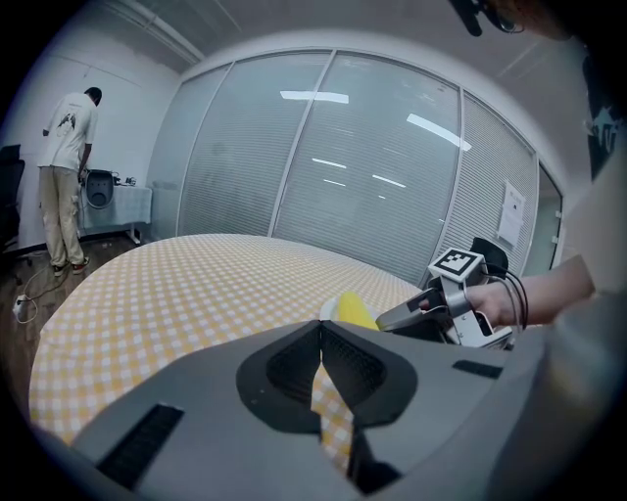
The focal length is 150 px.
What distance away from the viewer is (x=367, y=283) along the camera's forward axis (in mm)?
492

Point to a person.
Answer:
(64,186)

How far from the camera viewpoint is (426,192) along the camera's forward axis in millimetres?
757

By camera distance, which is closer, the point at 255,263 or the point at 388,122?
the point at 255,263

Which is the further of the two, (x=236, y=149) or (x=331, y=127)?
(x=236, y=149)

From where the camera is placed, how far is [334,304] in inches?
11.94

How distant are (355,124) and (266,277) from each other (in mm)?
1042

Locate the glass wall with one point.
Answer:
(322,165)

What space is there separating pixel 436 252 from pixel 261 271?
101.6 cm

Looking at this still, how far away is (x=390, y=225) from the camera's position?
0.838 meters

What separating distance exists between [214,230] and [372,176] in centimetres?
124.0

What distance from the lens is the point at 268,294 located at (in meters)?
0.273

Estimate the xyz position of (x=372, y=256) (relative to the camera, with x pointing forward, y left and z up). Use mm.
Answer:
(887, -363, -43)

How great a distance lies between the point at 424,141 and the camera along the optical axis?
0.696 meters

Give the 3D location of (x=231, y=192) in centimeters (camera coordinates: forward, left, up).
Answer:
(99.2, 62.6, 43.8)

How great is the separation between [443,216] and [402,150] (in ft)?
1.626

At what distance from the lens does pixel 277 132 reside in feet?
2.817

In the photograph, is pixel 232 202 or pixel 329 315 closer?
pixel 329 315

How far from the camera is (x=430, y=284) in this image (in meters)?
0.187
